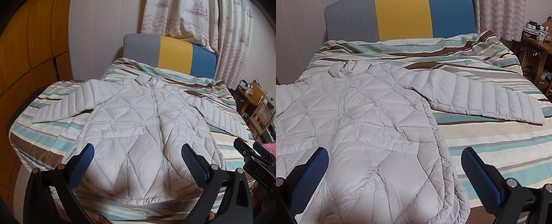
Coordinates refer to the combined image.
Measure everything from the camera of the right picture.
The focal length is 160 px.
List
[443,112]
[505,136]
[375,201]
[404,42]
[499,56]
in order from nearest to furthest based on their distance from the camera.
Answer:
1. [375,201]
2. [505,136]
3. [443,112]
4. [499,56]
5. [404,42]

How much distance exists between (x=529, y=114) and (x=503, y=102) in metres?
0.10

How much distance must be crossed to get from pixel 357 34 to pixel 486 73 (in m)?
0.87

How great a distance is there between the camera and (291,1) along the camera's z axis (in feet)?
2.84

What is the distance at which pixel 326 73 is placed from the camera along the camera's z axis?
1.833ft

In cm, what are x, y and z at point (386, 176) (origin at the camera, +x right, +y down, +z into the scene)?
(-4.6, 11.4, 26.0)

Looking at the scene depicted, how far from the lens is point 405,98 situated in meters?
0.44

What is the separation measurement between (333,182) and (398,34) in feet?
3.36

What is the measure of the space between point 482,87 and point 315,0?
1475 mm

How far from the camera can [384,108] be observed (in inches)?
15.52

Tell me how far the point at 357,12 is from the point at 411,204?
44.94 inches

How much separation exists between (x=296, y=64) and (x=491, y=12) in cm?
200.1

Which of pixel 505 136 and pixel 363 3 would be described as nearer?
pixel 505 136

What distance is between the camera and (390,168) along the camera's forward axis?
0.28 m

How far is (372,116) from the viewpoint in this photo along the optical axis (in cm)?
36.7

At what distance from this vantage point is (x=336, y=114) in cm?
38.5

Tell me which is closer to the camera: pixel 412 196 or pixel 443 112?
pixel 412 196

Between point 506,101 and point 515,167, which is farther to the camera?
point 506,101

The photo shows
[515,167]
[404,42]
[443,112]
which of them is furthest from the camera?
[404,42]

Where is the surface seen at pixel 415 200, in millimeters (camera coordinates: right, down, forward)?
(6, 141, 226)

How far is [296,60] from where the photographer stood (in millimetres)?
1272

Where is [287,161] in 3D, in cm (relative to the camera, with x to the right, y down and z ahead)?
(-27.7, 11.8, 26.2)

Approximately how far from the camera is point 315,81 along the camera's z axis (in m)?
0.51
